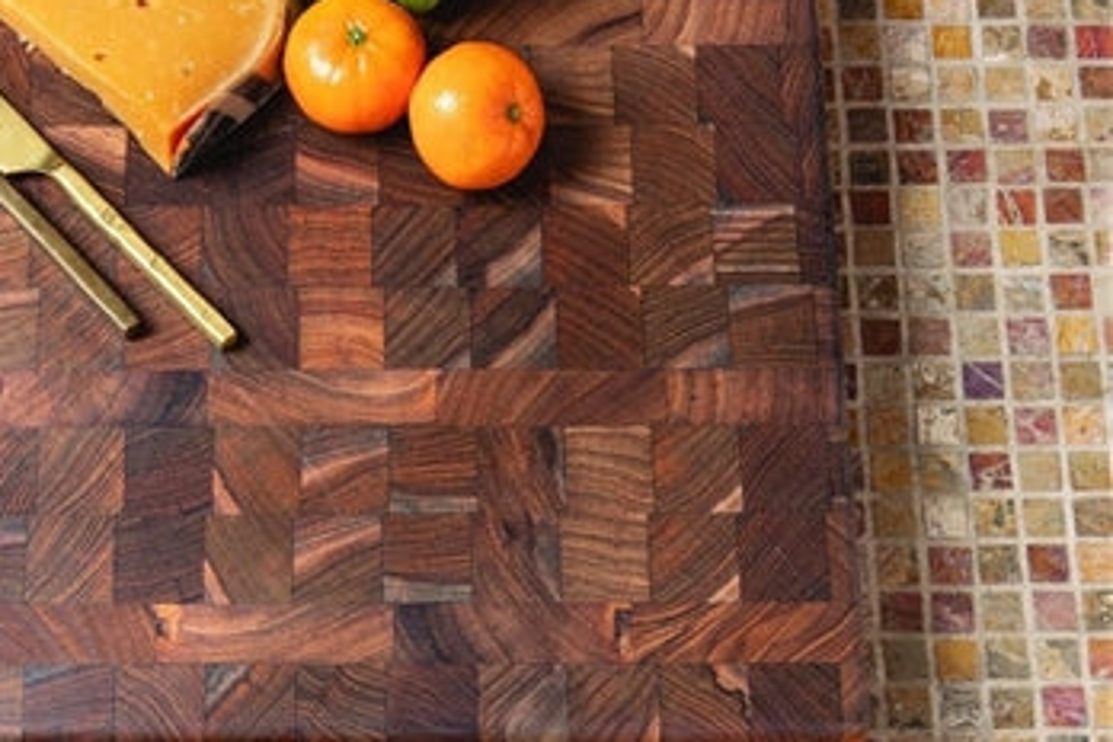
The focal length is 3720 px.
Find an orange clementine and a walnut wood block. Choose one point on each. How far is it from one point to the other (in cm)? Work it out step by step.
Orange clementine: pixel (478, 116), depth ≈ 149.4 cm
Walnut wood block: pixel (366, 410), depth ≈ 151.6 cm
Offset in the image plane ≈ 12.6 cm
Depth offset = 151.6 − 149.4 = 2.2 cm
Total distance = √(offset in the image plane² + depth offset²) = √(12.6² + 2.2²) = 12.8 cm
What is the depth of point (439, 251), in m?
1.537
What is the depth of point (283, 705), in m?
1.488
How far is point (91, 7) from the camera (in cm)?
154.9
